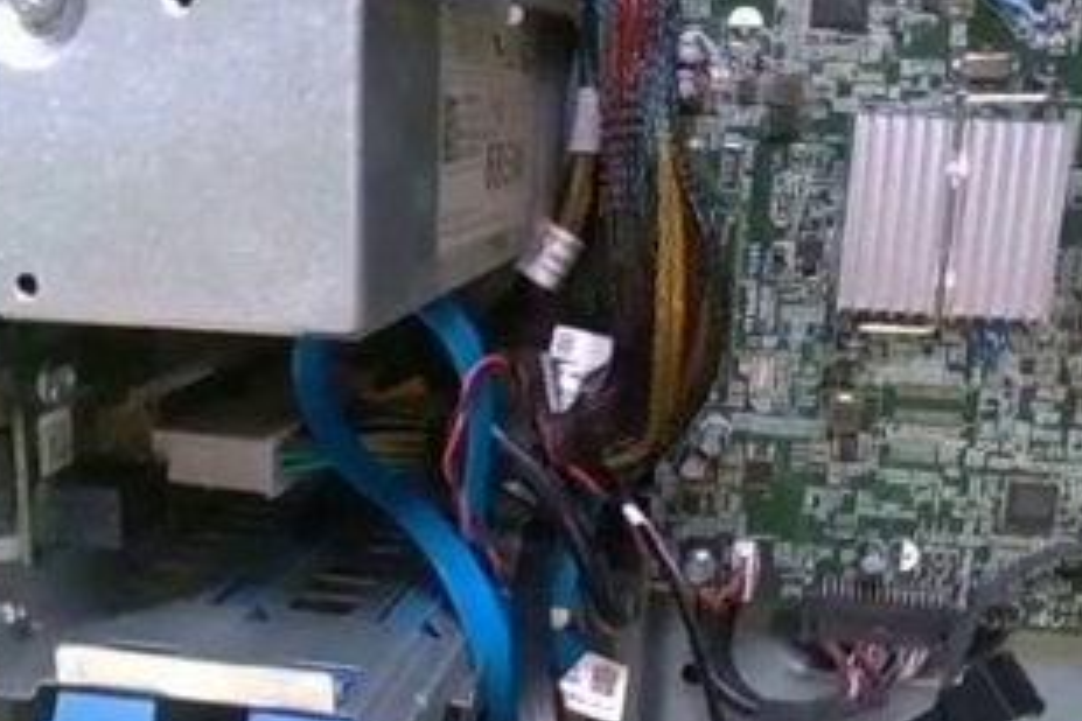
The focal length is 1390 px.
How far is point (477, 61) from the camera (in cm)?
22.3
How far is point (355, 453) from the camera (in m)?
0.255
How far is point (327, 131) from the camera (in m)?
0.168
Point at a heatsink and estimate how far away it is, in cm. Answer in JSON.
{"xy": [954, 208], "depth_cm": 28.4}
